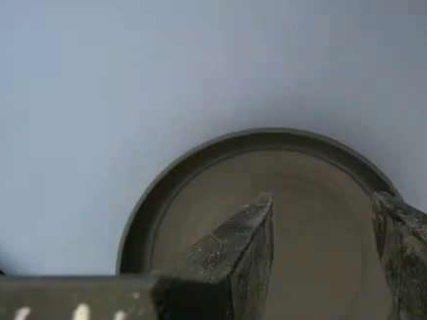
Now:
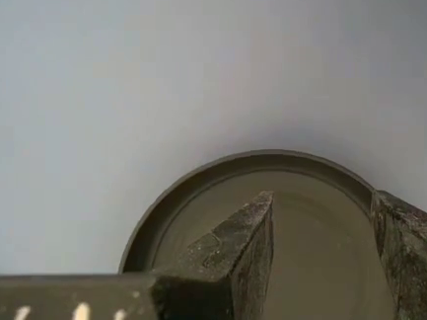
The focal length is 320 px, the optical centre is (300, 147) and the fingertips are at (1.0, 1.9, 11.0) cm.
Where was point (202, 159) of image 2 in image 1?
[202, 137]
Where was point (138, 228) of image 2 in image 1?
[138, 207]
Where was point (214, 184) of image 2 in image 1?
[215, 162]
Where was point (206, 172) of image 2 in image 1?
[206, 150]
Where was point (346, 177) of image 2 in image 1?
[351, 158]
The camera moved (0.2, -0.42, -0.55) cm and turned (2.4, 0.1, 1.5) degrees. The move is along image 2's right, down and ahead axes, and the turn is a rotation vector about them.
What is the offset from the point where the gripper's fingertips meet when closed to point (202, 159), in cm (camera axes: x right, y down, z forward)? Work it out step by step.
In image 1: (202, 137)
Lens distortion: small
Corrected for the turn = (202, 137) rotated by (-2.4, -0.1, -1.5) degrees = (201, 153)
Shift in y = 153 - 159 = -6 px, too small to triangulate
Depth ≈ 21.8 cm
Right of the camera = (x - centre x) * depth / focal length = (202 - 300) * 21.8 / 320 = -6.7 cm
Down from the camera = (y - centre y) * depth / focal length = (159 - 147) * 21.8 / 320 = 0.8 cm
Offset = (right, down, depth) - fingertips = (-6.7, 0.8, 21.8) - (1.0, 1.9, 11.0) = (-7.7, -1.1, 10.8) cm
Between the fingers? no
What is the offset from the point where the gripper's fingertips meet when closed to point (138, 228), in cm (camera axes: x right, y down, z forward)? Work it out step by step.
In image 1: (138, 207)
Lens distortion: small
Corrected for the turn = (138, 207) rotated by (-2.4, -0.1, -1.5) degrees = (138, 225)
Shift in y = 225 - 228 = -3 px, too small to triangulate
Depth ≈ 20.1 cm
Right of the camera ≈ -10.3 cm
Down from the camera ≈ 5.2 cm
Offset = (right, down, depth) - fingertips = (-10.3, 5.2, 20.1) - (1.0, 1.9, 11.0) = (-11.3, 3.3, 9.1) cm
Between the fingers? no
